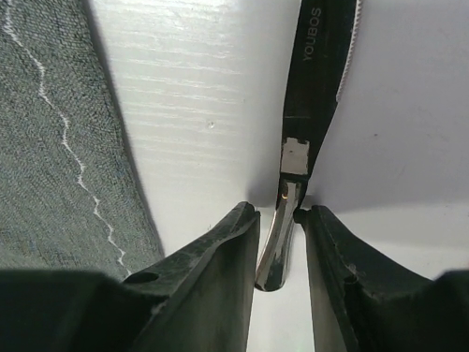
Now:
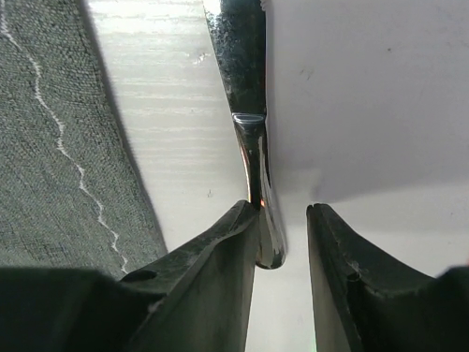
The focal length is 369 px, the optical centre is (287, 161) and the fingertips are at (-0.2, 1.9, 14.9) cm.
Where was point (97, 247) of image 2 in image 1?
[105, 260]
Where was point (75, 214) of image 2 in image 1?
[87, 232]
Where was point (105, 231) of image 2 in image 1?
[113, 248]
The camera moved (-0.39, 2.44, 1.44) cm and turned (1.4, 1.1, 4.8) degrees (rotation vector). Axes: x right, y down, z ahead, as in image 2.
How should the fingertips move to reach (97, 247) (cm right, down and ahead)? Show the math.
Match in image 1: (105, 260)
Lens distortion: small
Corrected for the turn = (105, 260) rotated by (-1.4, -1.1, -4.8) degrees = (104, 286)
Shift in y = 286 - 247 = 39 px
Pixels from centre = 286 - 161 = 125 px
Depth = (focal length * move down - pixels from centre * move ahead) / shift = (369 * 2.44 - 125 * 1.44) / 39 = (900.36 - 180) / 39 = 720.36 / 39 = 18.5 cm
Right of the camera = (x - centre x) * depth / focal length = (97 - 287) * 18.5 / 369 = -9.5 cm
Down from the camera = (y - centre y) * depth / focal length = (247 - 161) * 18.5 / 369 = 4.3 cm
Offset = (right, down, depth) - fingertips = (-9.5, 4.3, 18.5) - (-0.2, 1.9, 14.9) = (-9.3, 2.4, 3.6) cm
Would closing now pinch that exact spot? no
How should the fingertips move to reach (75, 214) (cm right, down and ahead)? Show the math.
Match in image 1: (87, 232)
Lens distortion: small
Corrected for the turn = (87, 232) rotated by (-1.4, -1.1, -4.8) degrees = (84, 259)
Shift in y = 259 - 214 = 45 px
Pixels from centre = 259 - 161 = 98 px
Depth = (focal length * move down - pixels from centre * move ahead) / shift = (369 * 2.44 - 98 * 1.44) / 45 = (900.36 - 141.12) / 45 = 759.24 / 45 = 16.9 cm
Right of the camera ≈ -9.9 cm
Down from the camera ≈ 2.5 cm
Offset = (right, down, depth) - fingertips = (-9.9, 2.5, 16.9) - (-0.2, 1.9, 14.9) = (-9.7, 0.6, 2.0) cm
Would closing now pinch that exact spot? no
